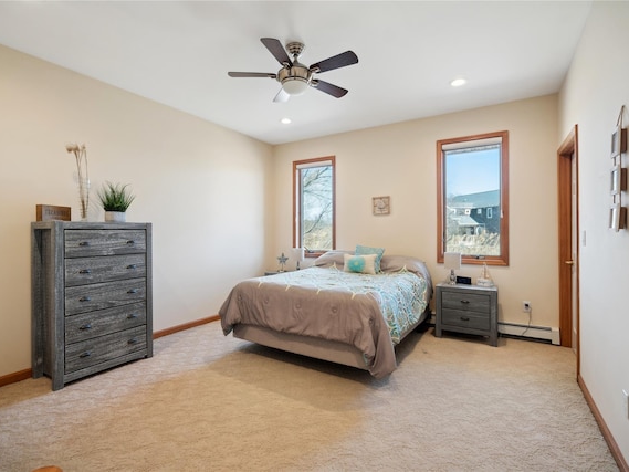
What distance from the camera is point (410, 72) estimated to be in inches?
124

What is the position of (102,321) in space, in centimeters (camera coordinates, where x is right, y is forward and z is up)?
(-189, 277, -76)

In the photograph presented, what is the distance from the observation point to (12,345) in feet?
8.60

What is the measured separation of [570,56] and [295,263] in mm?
4181

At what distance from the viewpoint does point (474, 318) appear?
3674 mm

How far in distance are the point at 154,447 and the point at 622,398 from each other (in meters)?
2.59

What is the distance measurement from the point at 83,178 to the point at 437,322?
4171 millimetres

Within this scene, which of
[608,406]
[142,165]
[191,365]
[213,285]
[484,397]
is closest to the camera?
[608,406]

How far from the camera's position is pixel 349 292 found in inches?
109

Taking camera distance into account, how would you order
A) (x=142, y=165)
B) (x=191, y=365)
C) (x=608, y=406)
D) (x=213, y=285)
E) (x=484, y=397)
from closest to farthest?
(x=608, y=406)
(x=484, y=397)
(x=191, y=365)
(x=142, y=165)
(x=213, y=285)

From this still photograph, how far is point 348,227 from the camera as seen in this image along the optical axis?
16.5 ft

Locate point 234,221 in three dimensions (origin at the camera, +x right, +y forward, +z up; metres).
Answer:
(-1.25, 4.93, 0.22)

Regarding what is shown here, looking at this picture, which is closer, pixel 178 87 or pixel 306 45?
pixel 306 45

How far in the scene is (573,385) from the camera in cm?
267

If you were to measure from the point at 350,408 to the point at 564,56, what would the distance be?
3470 millimetres

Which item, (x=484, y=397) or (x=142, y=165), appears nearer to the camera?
(x=484, y=397)

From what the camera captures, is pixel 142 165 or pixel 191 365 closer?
pixel 191 365

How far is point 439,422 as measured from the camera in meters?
2.14

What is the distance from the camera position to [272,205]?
5.74m

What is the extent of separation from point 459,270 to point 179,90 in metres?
3.99

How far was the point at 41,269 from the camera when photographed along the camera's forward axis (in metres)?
2.74

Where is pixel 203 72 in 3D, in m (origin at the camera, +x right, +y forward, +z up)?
(-1.09, 3.08, 1.60)

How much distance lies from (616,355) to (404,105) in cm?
318
